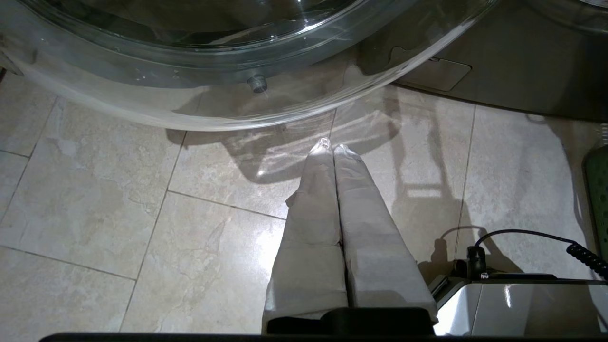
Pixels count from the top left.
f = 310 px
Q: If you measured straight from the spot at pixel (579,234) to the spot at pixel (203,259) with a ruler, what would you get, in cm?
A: 86.0
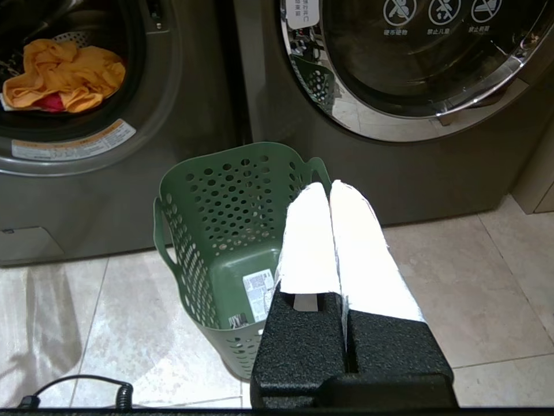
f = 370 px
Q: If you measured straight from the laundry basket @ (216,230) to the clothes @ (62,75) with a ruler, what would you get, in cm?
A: 46.2
